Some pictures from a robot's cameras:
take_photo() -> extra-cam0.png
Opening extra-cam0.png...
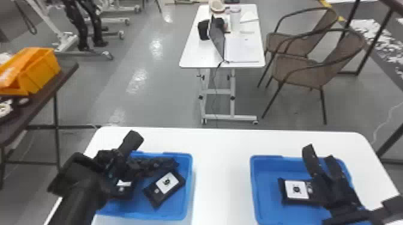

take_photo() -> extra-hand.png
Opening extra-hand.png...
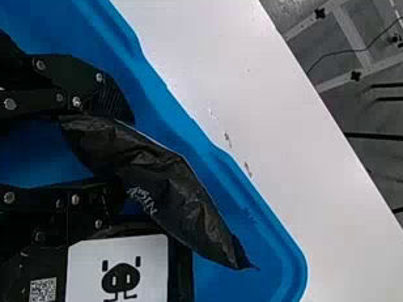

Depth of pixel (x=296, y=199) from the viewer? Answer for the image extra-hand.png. 30.6 cm
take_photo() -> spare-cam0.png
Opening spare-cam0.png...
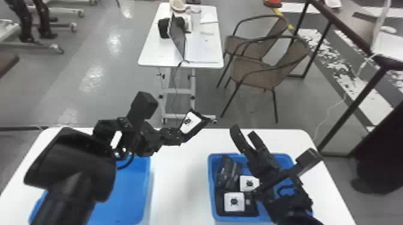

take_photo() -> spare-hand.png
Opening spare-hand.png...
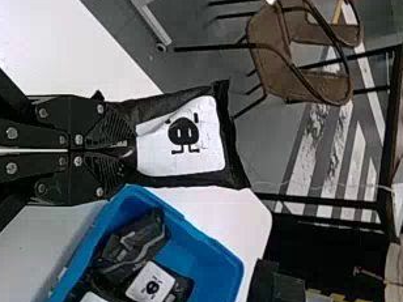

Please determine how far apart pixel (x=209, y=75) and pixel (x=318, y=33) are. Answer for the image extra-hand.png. 144.4 cm
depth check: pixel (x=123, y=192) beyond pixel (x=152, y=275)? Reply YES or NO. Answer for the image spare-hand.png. NO
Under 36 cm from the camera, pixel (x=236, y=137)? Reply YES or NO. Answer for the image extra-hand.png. YES
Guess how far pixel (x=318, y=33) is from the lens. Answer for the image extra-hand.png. 145.6 cm
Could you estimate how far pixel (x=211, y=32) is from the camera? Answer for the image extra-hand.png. 28.0 cm
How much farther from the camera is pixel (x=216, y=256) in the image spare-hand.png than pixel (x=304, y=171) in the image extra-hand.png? 21.5 cm
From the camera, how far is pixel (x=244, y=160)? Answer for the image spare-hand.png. 199.7 cm
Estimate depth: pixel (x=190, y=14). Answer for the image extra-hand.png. 27.2 cm
